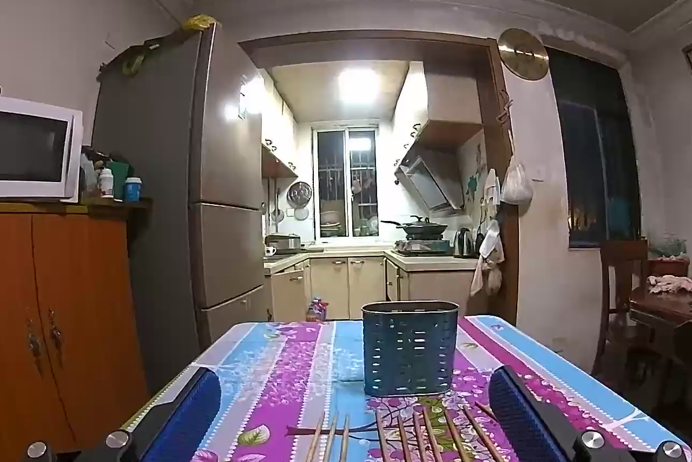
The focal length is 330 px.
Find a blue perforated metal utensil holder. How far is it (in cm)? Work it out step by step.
Pixel: (410, 350)
Edges: (363, 349), (455, 348)
Size in the image = √((455 - 363)² + (349 - 348)²) = 92 px
Real size ≈ 14.5 cm
Distance = focal length × real size / size in the image = 330 × 14.5 / 92 = 52.0 cm
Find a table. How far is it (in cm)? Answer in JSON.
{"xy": [256, 352], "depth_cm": 70.5}
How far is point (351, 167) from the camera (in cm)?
386.8
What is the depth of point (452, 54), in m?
1.643
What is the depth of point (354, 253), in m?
3.381
